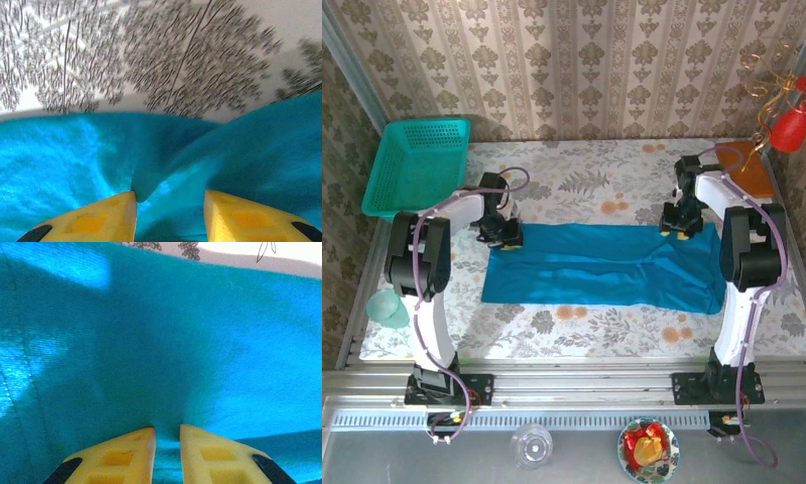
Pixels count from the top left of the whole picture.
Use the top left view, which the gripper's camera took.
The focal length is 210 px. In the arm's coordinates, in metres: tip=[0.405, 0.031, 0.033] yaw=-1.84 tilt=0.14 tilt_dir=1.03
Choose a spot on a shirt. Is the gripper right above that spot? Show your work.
Shirt: at (58, 154)
Spot straight below the gripper: (172, 187)
Offset right in the picture: about -0.061 m
Offset up in the picture: about 0.011 m
Picture right, in the arm's axes = (cos(yaw), sin(yaw)) = (cos(-1.84), sin(-1.84)) = (-0.266, -0.964)
Picture up, in the arm's axes = (-sin(yaw), cos(yaw)) = (0.964, -0.266)
Move = offset right * picture right + offset up * picture up = -0.061 * (-0.266, -0.964) + 0.011 * (0.964, -0.266) = (0.027, 0.056) m
Target = tip + move = (0.405, 0.031) + (0.027, 0.056) = (0.432, 0.087) m
Distance to move = sqrt(0.027^2 + 0.056^2) = 0.062 m
Lined up (within 0.02 m)? 0.062 >= 0.02, so no
